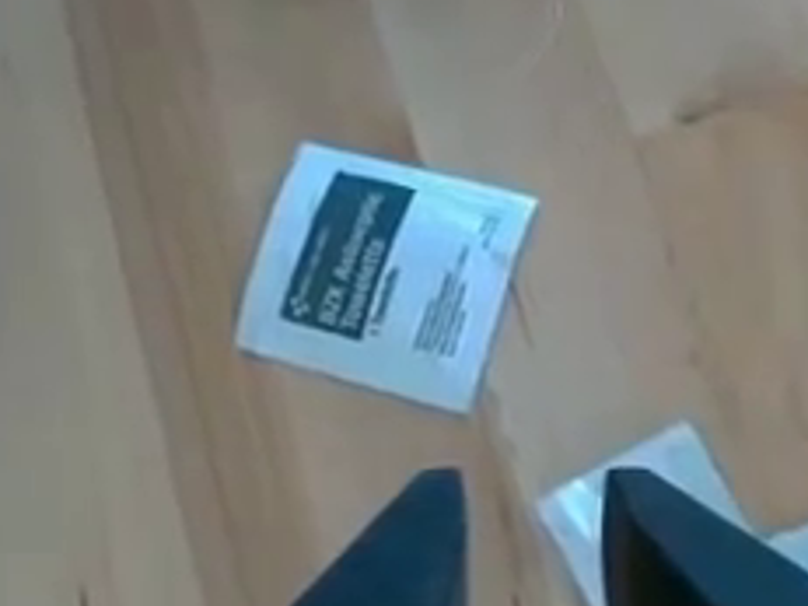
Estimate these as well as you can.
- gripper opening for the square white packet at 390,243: 2.3 inches
